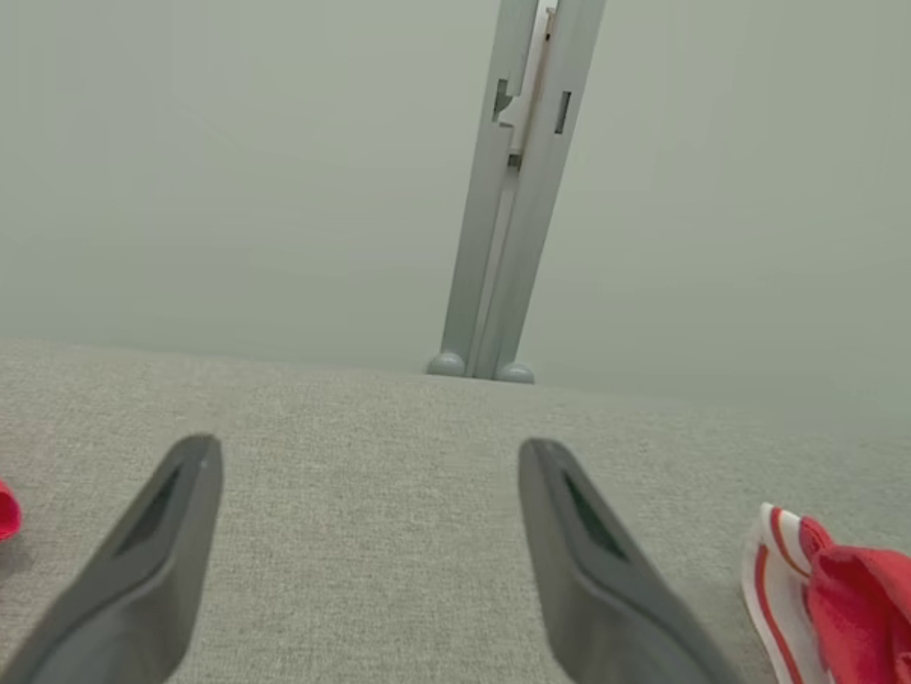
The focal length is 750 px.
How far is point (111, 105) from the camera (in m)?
0.65
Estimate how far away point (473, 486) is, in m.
0.34
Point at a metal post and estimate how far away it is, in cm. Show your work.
Location: (528, 205)
Edge pixels: (478, 126), (570, 145)
Apparent span = sqrt((570 - 478)^2 + (145 - 126)^2) = 94 px
Real span ≈ 8.4 cm
Distance from the camera = focal length * real span / apparent span = 750 * 8.4 / 94 = 67.0 cm
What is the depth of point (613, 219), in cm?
70.1
